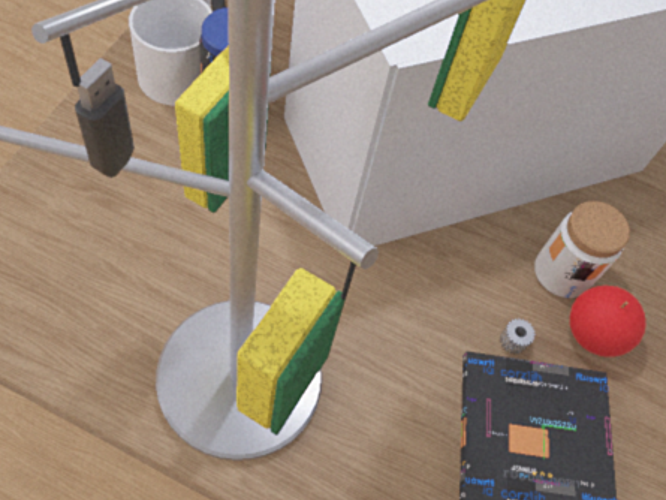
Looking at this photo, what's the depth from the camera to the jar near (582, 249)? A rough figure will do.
72 cm
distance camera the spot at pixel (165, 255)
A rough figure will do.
77 cm
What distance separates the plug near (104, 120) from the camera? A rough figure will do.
24 cm
